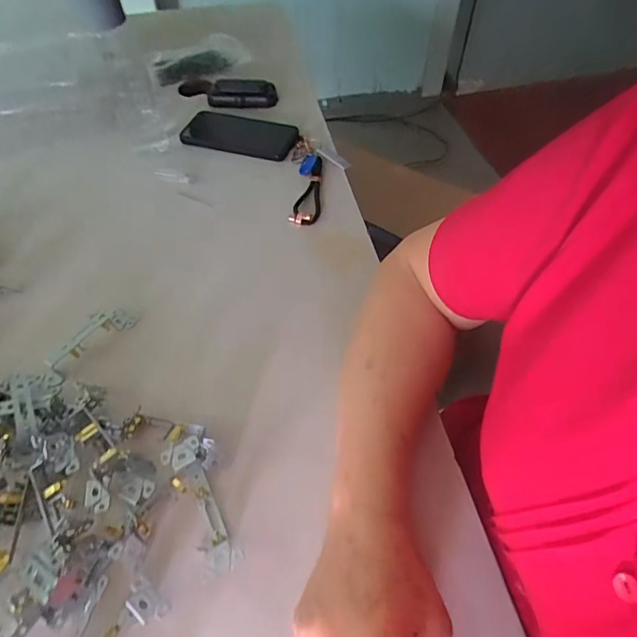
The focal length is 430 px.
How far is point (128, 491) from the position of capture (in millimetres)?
342

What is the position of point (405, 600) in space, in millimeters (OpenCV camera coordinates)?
(52, 169, 260)

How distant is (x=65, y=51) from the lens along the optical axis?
52.5 cm

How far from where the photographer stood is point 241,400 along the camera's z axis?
426 millimetres

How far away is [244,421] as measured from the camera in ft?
1.349

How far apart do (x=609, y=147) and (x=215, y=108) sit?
0.622 meters

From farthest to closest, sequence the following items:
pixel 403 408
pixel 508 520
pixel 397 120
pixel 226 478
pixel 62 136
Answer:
1. pixel 397 120
2. pixel 62 136
3. pixel 226 478
4. pixel 403 408
5. pixel 508 520

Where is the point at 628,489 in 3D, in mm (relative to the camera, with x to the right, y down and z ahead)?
(147, 81, 206)

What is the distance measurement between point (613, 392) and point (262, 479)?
27.4 cm

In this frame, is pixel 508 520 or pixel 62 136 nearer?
pixel 508 520

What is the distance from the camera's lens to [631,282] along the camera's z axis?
0.216 meters

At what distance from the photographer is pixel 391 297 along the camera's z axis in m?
0.386

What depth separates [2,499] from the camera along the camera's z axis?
1.104ft

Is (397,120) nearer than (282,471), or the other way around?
(282,471)

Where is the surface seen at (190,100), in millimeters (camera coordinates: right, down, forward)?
(-212, -359, 718)

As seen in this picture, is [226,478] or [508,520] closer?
[508,520]

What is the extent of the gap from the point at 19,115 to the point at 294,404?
0.581 meters

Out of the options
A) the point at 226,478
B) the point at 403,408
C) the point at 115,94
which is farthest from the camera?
the point at 115,94

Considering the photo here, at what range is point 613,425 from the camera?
20.7 cm

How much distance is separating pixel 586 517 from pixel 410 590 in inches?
4.50

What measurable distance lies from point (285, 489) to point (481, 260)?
0.809ft

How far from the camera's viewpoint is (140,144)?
2.081 ft
